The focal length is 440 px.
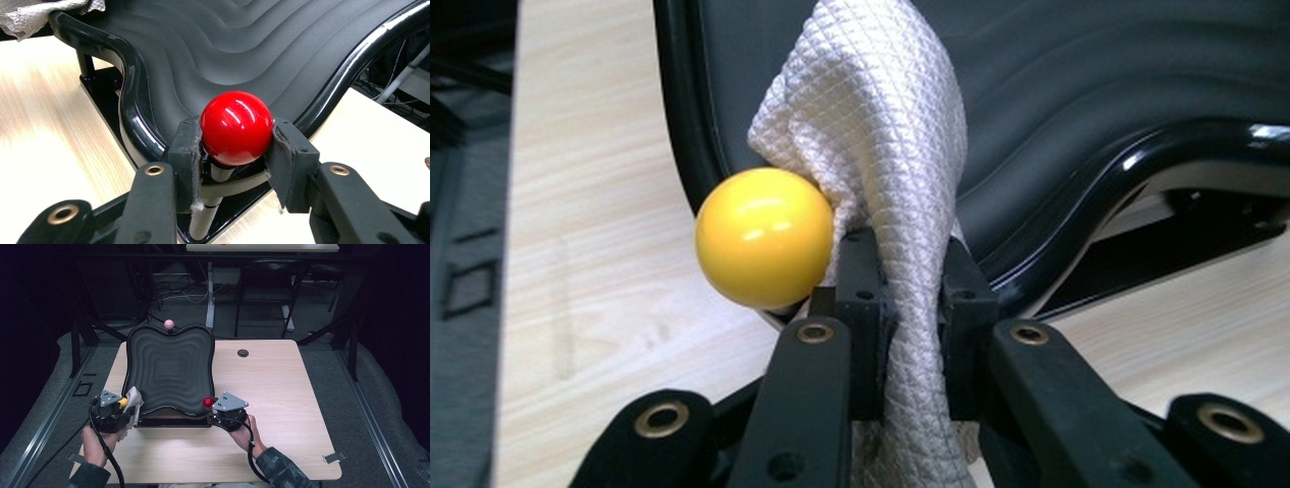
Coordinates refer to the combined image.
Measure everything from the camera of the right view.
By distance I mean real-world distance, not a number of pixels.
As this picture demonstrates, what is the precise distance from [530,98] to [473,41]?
132.9 centimetres

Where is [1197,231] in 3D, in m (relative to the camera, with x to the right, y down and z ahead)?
(0.180, -0.007, 0.230)

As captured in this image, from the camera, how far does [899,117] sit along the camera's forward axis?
86 mm

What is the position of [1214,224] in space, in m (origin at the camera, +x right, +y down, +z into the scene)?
(0.190, -0.010, 0.231)

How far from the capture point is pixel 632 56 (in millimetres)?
336

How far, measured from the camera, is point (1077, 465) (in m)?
0.047

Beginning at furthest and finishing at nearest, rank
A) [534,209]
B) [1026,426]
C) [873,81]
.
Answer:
[534,209], [873,81], [1026,426]

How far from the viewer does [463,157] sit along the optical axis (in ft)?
3.698

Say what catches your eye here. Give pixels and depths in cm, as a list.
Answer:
- yellow ball (765, 236): 10.3 cm
- white cloth (877, 131): 8.8 cm

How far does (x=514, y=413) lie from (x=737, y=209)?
198mm

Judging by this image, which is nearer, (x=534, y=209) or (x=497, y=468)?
(x=497, y=468)

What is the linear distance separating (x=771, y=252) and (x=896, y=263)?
3.2 cm

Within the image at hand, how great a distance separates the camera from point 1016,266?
107 millimetres

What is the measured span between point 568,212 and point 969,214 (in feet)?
0.828

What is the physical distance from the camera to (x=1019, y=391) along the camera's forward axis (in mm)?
62

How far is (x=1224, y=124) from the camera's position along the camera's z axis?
134 mm

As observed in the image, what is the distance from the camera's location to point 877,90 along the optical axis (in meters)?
0.086

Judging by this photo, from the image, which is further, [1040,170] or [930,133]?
[1040,170]
